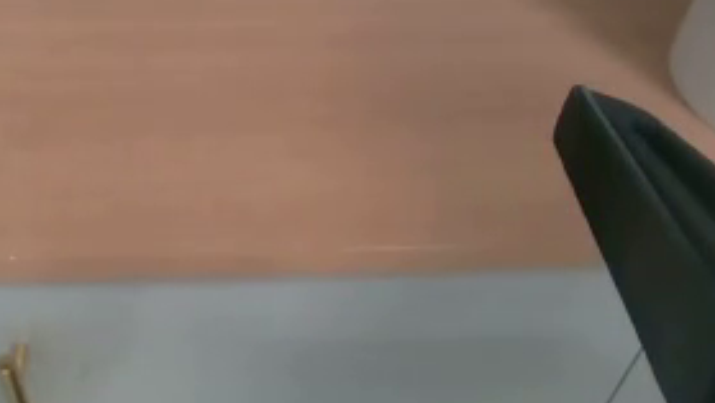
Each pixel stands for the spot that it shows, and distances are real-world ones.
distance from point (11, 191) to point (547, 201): 24.7 centimetres.
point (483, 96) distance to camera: 45.3 centimetres.
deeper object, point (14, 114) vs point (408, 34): Point (408, 34).
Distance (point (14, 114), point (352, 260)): 18.6 centimetres.
